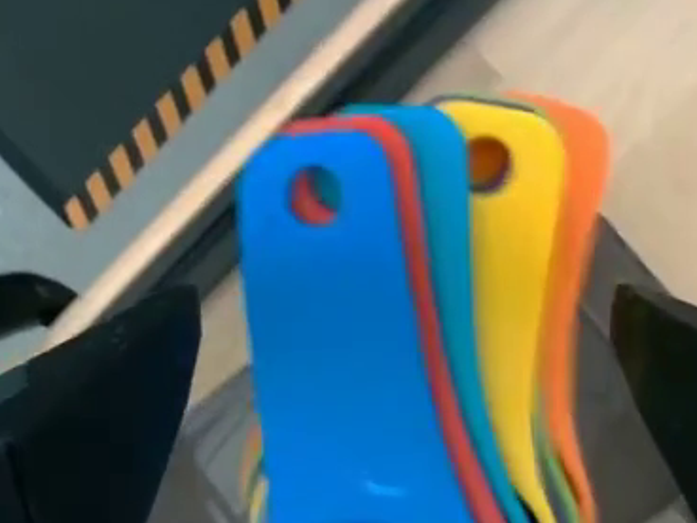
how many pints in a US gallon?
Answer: 8 pints
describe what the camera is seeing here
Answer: A blurry close-up of a stack of colorful flat plastic pieces with rounded corners and holes at the top, fanned out between two dark gripper fingers, with a dark panel edged in striped tape at the upper left.
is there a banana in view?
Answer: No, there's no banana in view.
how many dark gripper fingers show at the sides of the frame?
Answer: Two, one on each side.
